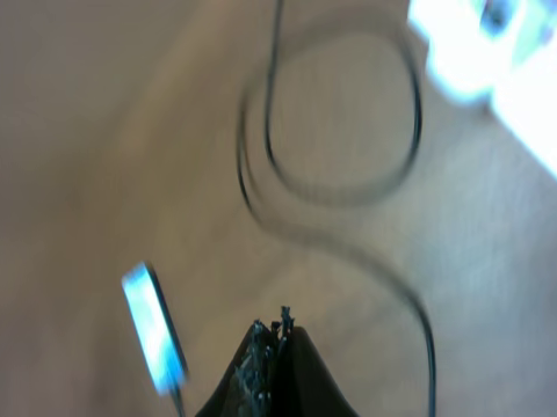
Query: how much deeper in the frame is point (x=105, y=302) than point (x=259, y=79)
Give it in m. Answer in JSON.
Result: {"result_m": 0.197}
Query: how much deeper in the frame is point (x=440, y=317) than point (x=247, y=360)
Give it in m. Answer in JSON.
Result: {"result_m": 0.234}
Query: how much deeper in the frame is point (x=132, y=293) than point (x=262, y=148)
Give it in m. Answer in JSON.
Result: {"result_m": 0.138}
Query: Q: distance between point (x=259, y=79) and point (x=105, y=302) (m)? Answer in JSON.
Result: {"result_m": 0.451}
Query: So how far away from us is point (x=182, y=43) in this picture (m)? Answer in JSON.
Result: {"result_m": 0.519}
